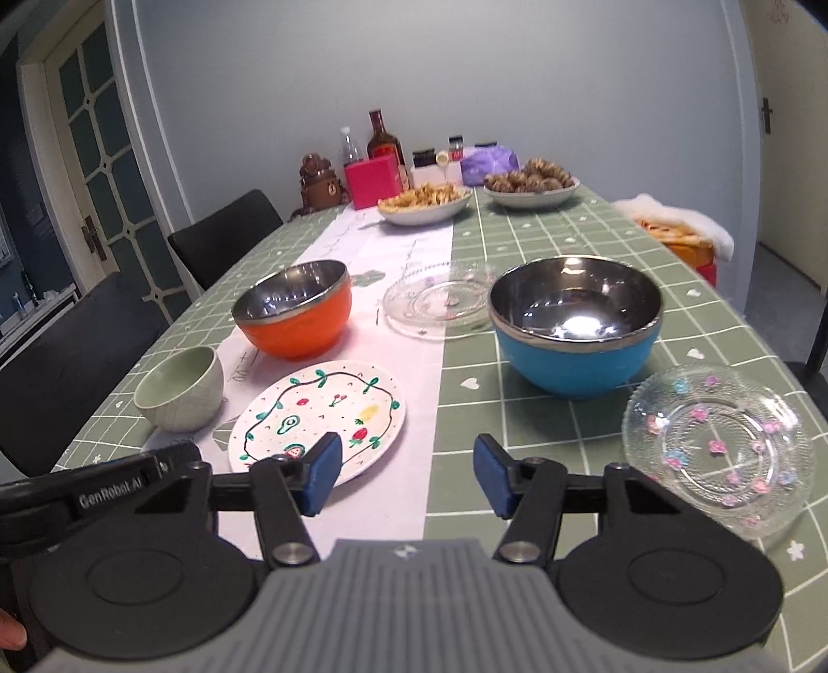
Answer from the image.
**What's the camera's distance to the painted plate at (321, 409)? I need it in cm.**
31.2 centimetres

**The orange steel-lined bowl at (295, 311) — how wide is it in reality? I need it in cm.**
11.2 centimetres

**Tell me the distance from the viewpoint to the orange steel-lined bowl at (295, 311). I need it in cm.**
33.2 centimetres

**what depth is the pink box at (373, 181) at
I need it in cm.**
89.7 centimetres

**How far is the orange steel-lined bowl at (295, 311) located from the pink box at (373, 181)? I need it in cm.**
68.1 centimetres

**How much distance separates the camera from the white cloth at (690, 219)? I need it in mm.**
796 millimetres

